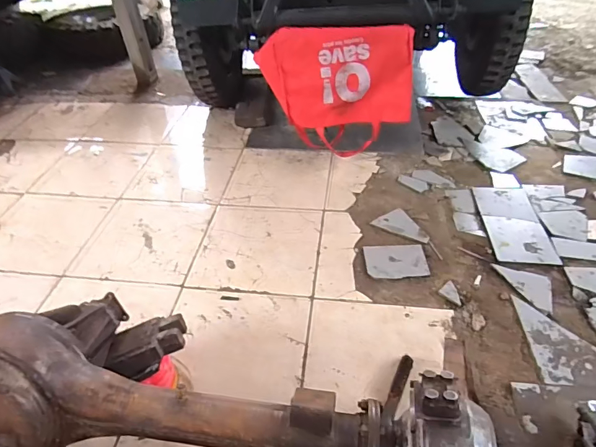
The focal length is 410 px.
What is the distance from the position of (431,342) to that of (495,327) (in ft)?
0.598

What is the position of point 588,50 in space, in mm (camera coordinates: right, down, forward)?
(1515, -902, 2121)

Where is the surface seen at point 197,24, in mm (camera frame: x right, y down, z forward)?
(-379, -750, 1534)

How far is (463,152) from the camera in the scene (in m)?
1.627

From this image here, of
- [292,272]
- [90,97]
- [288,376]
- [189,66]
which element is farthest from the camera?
[90,97]

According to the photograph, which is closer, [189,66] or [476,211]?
[476,211]

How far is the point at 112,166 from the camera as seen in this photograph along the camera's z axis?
1.636 m

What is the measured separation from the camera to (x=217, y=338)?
1096 millimetres

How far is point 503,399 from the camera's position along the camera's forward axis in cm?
92.1

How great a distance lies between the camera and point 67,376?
0.637m

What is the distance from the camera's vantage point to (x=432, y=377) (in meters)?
0.591

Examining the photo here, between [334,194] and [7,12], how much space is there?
1.927m

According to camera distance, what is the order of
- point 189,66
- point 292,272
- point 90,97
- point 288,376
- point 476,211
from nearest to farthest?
1. point 288,376
2. point 292,272
3. point 476,211
4. point 189,66
5. point 90,97

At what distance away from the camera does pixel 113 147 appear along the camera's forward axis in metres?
1.757

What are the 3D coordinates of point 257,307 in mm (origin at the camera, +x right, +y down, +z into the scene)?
(-116, 241, 1168)

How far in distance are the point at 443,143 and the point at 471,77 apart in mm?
285

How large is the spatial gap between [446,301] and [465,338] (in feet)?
0.374

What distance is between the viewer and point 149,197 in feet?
5.006

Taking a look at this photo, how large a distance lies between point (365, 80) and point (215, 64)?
0.690 meters

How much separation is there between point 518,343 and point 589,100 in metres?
1.380

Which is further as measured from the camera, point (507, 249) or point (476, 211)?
point (476, 211)

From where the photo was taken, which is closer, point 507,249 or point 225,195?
point 507,249

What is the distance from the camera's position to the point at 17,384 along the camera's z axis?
60.7cm
